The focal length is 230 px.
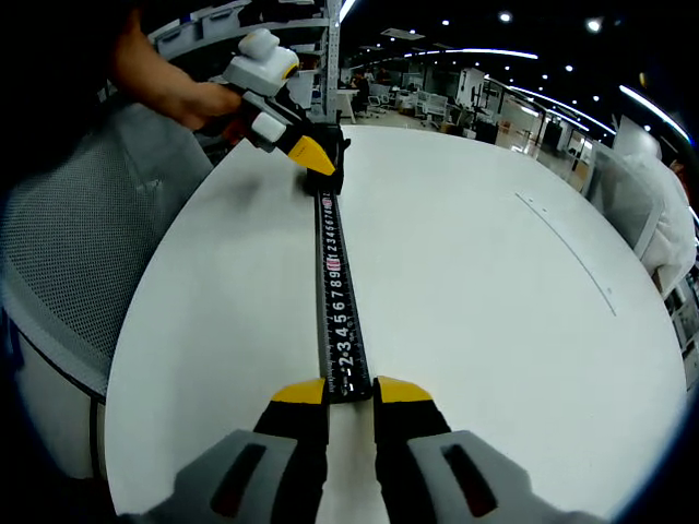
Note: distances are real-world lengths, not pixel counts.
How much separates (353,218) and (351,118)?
177.49 inches

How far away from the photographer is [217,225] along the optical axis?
23.4 cm

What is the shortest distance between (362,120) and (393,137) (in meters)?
4.16

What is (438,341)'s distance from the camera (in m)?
0.15

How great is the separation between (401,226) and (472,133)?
4751mm

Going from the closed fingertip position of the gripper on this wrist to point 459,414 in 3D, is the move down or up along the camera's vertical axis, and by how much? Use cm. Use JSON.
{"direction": "down", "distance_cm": 3.1}

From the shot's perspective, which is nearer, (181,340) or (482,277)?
(181,340)

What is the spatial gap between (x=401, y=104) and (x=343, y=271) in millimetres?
5934

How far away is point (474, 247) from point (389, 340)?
0.492 ft

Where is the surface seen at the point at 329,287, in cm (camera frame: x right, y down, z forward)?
(-1.8, 1.3, 16.7)

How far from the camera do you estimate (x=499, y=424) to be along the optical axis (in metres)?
0.11

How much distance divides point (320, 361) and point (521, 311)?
181 mm

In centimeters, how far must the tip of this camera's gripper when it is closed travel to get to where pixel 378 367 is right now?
1.8

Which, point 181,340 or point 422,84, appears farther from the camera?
point 422,84

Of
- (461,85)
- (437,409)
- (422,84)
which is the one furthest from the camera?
(422,84)

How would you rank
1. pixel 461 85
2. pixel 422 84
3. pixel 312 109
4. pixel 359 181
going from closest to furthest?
1. pixel 359 181
2. pixel 312 109
3. pixel 461 85
4. pixel 422 84

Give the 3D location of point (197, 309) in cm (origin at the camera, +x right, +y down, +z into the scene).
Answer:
(-12.9, 3.3, 15.7)

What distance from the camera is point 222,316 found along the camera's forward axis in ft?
0.51

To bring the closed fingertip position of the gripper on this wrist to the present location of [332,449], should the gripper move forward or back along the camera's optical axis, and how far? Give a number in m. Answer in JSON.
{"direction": "back", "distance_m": 0.025}

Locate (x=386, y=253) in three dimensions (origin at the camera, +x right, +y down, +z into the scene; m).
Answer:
(0.029, -0.014, 0.212)

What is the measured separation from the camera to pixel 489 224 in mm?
266

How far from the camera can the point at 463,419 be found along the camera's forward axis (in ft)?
0.37

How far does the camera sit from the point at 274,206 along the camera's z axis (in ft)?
0.86

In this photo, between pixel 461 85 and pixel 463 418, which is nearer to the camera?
pixel 463 418

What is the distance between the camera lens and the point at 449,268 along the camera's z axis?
204 millimetres

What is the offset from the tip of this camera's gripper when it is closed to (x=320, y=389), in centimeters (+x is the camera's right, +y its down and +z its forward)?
(-1.9, -0.9, -3.4)

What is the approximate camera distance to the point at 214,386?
118 millimetres
